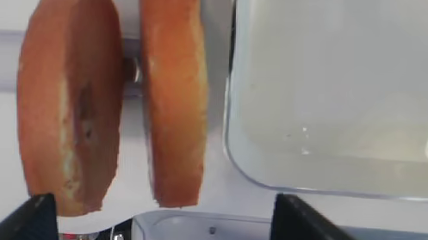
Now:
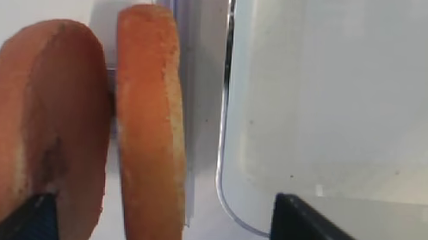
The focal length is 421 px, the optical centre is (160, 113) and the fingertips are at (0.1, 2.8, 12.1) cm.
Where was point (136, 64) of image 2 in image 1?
[162, 10]
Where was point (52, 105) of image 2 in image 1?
[84, 53]
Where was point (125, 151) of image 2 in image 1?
[156, 82]
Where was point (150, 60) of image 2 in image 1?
[175, 7]
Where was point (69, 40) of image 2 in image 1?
[94, 0]
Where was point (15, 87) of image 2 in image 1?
[57, 29]
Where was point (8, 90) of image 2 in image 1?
[52, 32]
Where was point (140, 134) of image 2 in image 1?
[169, 66]
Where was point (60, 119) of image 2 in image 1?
[90, 67]
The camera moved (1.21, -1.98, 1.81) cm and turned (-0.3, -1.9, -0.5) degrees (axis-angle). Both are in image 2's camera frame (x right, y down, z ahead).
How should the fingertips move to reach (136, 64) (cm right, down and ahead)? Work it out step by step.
Same point in image 1: (162, 10)
Lens distortion: small
With the camera's turn undone = (162, 10) rotated by (0.3, 1.9, 0.5) degrees = (177, 8)
Disparity in y = 8 - 64 = -56 px
Pixels from centre = 8 - 113 = -105 px
Depth = (focal length * move down - pixels from centre * move ahead) / disparity = (421 * (-1.98) - (-105) * 1.81) / (-56) = (-833.58 - (-190.05)) / (-56) = -643.53 / (-56) = 11.5 cm
Right of the camera = (x - centre x) * depth / focal length = (136 - 160) * 11.5 / 421 = -0.7 cm
Down from the camera = (y - centre y) * depth / focal length = (64 - 113) * 11.5 / 421 = -1.3 cm
From the fingertips = (right, down, depth) - fingertips = (-0.7, -1.3, 11.5) - (0.1, 2.8, 12.1) = (-0.8, -4.1, -0.6) cm
Between the fingers? no
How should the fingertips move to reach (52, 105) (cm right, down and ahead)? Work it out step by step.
Same point in image 1: (84, 53)
Lens distortion: small
With the camera's turn undone = (84, 53) rotated by (0.3, 1.9, 0.5) degrees = (99, 50)
Disparity in y = 50 - 105 = -55 px
Pixels from centre = 50 - 113 = -63 px
Depth = (focal length * move down - pixels from centre * move ahead) / disparity = (421 * (-1.98) - (-63) * 1.81) / (-55) = (-833.58 - (-114.03)) / (-55) = -719.55 / (-55) = 13.1 cm
Right of the camera = (x - centre x) * depth / focal length = (52 - 160) * 13.1 / 421 = -3.4 cm
Down from the camera = (y - centre y) * depth / focal length = (105 - 113) * 13.1 / 421 = -0.2 cm
From the fingertips = (right, down, depth) - fingertips = (-3.4, -0.2, 13.1) - (0.1, 2.8, 12.1) = (-3.5, -3.0, 1.0) cm
Between the fingers? no
